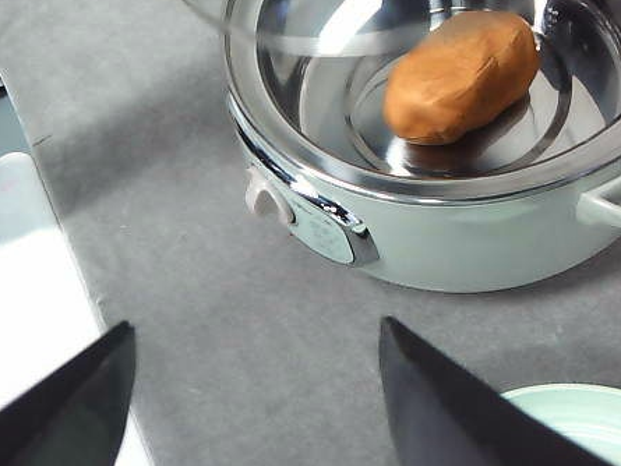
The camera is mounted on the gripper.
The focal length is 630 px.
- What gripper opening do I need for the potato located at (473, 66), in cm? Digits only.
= 6.0
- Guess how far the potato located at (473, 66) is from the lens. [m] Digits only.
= 0.332
